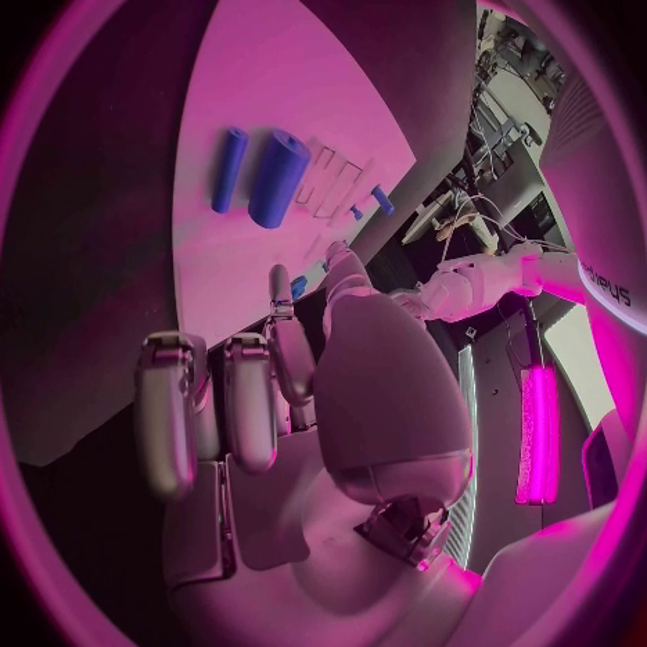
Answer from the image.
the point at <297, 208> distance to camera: 20.6 centimeters
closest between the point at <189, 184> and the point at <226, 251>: the point at <189, 184>
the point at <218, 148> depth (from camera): 9.2 centimeters
